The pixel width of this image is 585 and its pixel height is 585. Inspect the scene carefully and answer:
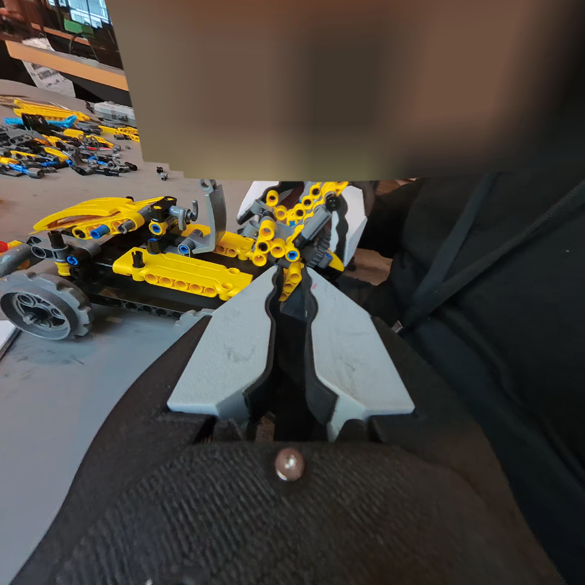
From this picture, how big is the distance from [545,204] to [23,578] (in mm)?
238

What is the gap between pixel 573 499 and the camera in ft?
0.463

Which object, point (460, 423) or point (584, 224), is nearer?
point (460, 423)

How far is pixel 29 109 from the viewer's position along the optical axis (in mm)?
412

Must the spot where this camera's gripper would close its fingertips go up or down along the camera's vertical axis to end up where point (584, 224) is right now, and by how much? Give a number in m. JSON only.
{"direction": "up", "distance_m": 0.021}

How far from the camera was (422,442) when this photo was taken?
5.7 cm

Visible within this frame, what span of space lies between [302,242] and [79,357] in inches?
5.12

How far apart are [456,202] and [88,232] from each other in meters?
0.263

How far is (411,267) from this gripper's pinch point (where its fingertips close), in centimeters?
14.5

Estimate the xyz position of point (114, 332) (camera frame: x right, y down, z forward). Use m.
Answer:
(-0.104, 0.023, 0.142)

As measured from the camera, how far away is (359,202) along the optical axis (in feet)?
0.755

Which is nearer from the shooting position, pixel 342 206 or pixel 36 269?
pixel 36 269

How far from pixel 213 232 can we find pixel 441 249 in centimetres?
17.8

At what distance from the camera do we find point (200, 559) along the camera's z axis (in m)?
0.039

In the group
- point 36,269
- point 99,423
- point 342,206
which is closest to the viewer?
point 99,423

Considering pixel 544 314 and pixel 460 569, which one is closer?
pixel 460 569

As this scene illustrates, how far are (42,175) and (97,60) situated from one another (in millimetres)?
964

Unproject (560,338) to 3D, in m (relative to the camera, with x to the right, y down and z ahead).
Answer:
(0.136, 0.023, 0.124)

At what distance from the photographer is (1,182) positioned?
0.242 metres

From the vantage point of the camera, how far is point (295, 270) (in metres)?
0.139

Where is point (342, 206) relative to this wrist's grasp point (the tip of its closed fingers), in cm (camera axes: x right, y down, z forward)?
(4.6, -6.3, 7.0)

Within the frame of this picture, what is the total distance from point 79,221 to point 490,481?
0.659ft

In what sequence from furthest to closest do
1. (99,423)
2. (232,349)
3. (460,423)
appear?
(99,423) → (232,349) → (460,423)

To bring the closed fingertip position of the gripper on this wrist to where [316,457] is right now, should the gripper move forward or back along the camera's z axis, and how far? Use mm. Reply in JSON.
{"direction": "back", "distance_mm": 101}

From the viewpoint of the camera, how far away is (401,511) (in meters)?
0.044

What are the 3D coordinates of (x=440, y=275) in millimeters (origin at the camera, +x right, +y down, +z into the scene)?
(119, -14, 198)

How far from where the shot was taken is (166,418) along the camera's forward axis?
0.202 ft
